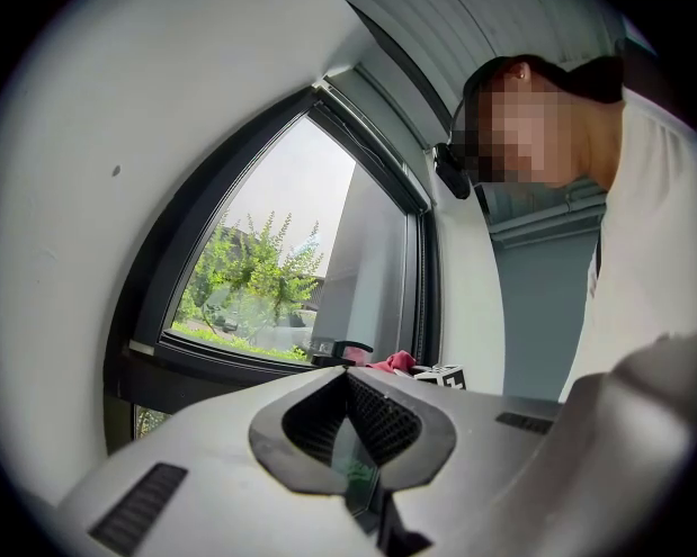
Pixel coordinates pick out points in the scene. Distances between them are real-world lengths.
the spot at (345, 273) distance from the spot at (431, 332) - 38 centimeters
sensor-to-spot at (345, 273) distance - 50 centimeters
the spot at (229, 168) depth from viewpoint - 21 centimeters
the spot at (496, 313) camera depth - 46 centimeters
